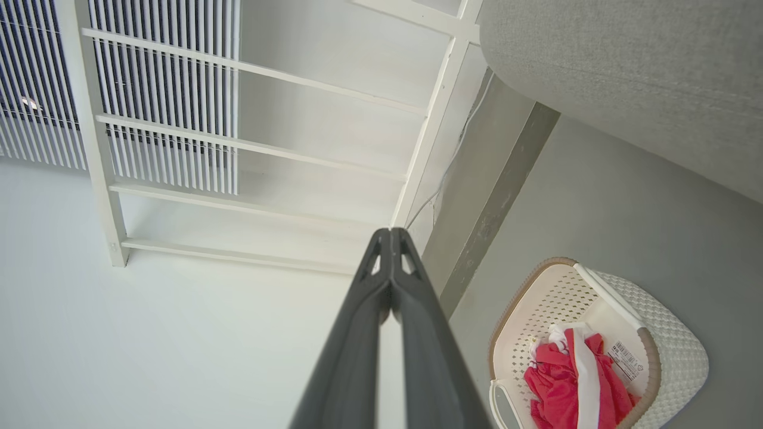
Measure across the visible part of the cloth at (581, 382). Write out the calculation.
Physical size ≈ 14.8 cm
Endpoints: (531, 411), (611, 366)
Size in pixels = √((611 - 531)² + (411 - 366)²) = 92 px
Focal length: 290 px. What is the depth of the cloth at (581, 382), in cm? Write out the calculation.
Distance from the camera = focal length × physical size / size in pixels = 290 × 14.8 / 92 = 46.7 cm
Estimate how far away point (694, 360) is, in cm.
30.9
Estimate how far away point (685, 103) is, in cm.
15.0
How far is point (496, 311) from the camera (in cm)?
75.8
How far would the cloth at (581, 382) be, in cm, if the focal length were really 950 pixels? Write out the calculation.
Distance from the camera = focal length × physical size / size in pixels = 950 × 14.8 / 92 = 152.8 cm
